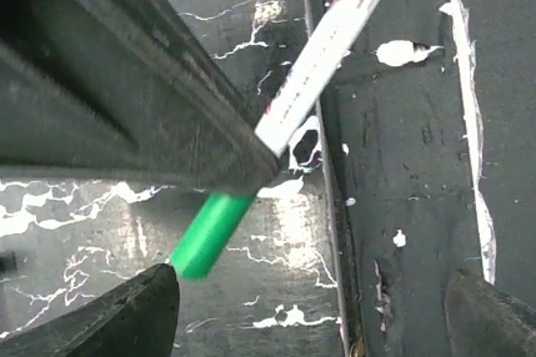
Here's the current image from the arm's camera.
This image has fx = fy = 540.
How much farther forward along the gripper's axis is the white green-tipped marker pen at pixel (337, 30) than the fingertips? About 0.05 m
